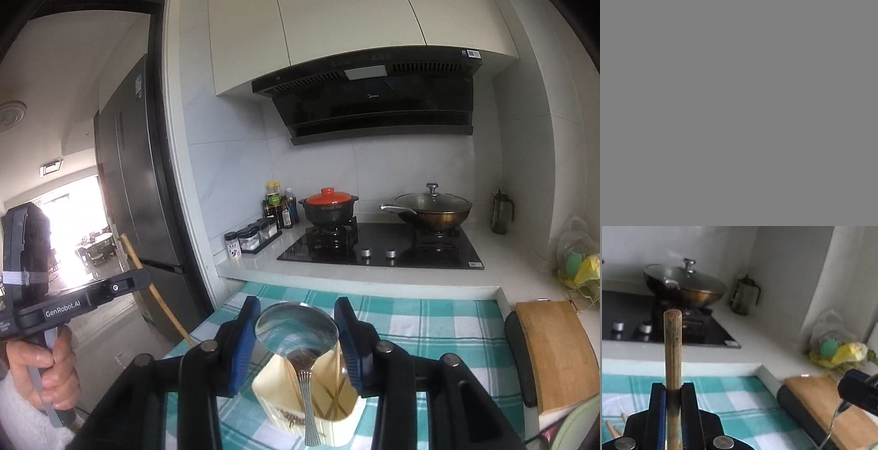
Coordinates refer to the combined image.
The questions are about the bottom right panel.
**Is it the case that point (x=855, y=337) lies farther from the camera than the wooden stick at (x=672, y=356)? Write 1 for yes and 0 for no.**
1

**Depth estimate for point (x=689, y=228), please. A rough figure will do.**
1126 millimetres

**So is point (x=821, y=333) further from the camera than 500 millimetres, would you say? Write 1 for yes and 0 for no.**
1

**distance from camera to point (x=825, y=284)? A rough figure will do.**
1006 millimetres

